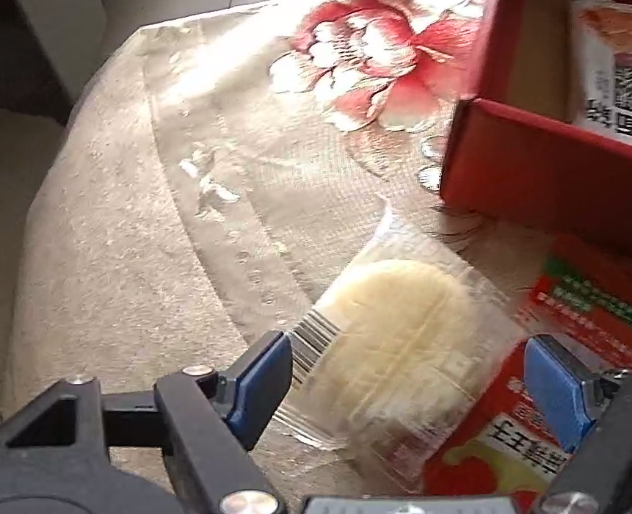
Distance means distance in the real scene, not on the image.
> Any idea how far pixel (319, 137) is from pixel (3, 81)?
Roughly 0.355 m.
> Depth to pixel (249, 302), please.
Roughly 0.213 m.
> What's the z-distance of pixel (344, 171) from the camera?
Roughly 0.232 m.
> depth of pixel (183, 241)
Roughly 0.224 m.
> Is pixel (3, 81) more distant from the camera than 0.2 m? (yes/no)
Yes.
